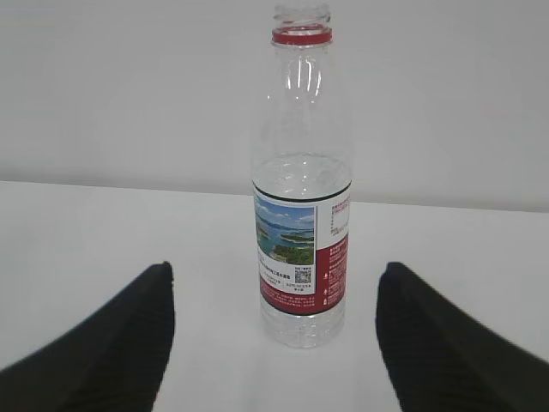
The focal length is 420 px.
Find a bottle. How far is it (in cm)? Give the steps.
Location: (302, 142)
Opposite edges: (251, 175), (351, 175)
Apparent span = 351 − 251 = 100 px
True span ≈ 6.0 cm
Distance from the camera = focal length × true span ÷ apparent span = 420 × 6.0 ÷ 100 = 25.2 cm
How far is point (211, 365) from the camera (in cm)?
29.5
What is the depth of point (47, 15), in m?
0.44
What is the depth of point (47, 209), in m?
0.49
